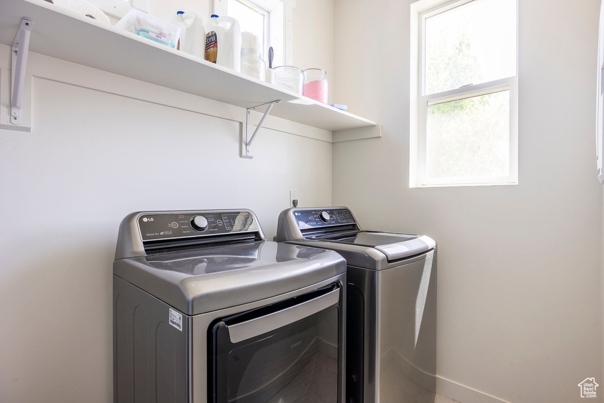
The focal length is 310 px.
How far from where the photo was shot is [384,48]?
206 centimetres

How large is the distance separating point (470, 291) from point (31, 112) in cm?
209

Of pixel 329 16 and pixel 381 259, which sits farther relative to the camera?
pixel 329 16

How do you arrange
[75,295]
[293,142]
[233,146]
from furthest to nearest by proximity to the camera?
[293,142] → [233,146] → [75,295]

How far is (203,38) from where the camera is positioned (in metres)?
1.25

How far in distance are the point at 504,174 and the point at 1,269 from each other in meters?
2.20

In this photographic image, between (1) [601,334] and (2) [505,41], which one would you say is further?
(2) [505,41]

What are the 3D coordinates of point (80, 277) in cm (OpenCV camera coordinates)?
(-81, 28, 114)

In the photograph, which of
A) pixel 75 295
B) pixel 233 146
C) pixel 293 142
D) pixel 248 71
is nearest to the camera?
pixel 75 295

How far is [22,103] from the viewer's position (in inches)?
39.9

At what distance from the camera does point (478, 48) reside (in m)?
1.82

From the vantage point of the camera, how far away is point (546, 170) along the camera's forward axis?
1.49 m

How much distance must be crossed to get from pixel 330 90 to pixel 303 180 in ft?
2.60

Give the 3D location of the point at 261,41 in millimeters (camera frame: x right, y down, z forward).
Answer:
(-265, -1038, 2020)

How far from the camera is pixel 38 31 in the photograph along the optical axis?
92 centimetres

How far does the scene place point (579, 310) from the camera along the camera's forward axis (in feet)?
4.63

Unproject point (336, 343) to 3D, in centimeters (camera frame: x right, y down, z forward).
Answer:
(12, 51, 113)

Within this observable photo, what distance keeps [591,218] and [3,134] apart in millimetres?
2279

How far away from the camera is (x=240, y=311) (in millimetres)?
802

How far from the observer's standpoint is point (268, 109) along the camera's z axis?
1.55m

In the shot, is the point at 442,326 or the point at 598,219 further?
the point at 442,326

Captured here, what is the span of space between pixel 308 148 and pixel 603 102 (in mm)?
1493

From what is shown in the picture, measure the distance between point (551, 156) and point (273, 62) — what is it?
1.59 m
